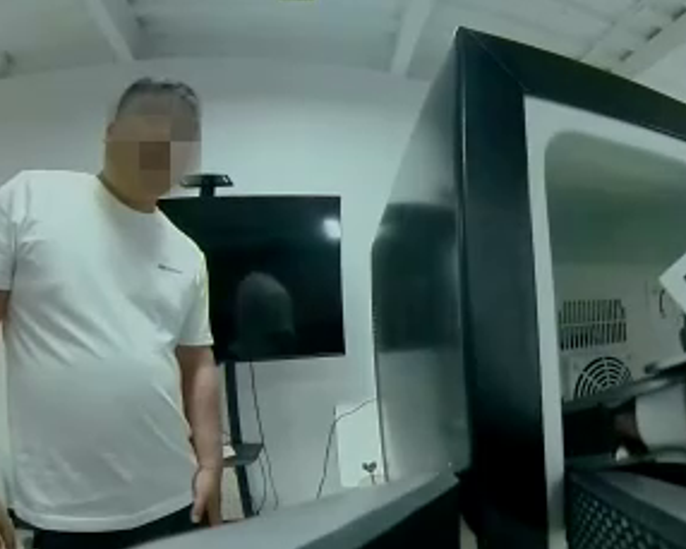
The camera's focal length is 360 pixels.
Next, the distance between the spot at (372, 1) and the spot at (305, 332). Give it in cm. The distance is about 181.2 cm.
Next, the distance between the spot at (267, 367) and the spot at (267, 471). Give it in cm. The distance is about 55.0 cm.
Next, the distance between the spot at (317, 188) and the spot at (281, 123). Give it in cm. The distance is about 48.0 cm.
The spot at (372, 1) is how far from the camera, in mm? Somewhere near 1872 mm.
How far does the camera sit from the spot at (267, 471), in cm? Somewhere near 192.6 cm.
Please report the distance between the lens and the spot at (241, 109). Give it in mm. About 2288 mm.
